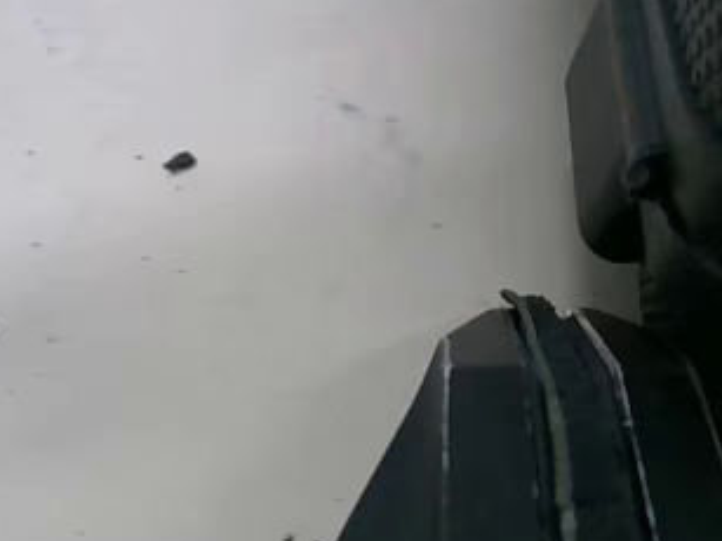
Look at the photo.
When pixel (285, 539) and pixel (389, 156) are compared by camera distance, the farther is pixel (389, 156).
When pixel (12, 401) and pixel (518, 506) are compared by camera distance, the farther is pixel (12, 401).
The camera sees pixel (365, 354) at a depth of 10.4cm.
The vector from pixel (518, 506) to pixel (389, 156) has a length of 6.7cm.
